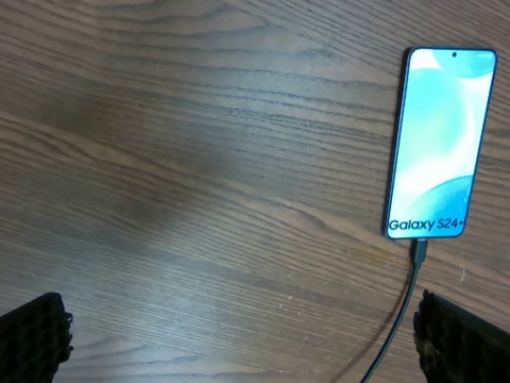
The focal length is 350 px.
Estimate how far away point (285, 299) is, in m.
0.31
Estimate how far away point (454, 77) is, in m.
0.27
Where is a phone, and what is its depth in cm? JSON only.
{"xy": [448, 78], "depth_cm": 26.9}
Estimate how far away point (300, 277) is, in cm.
30.7
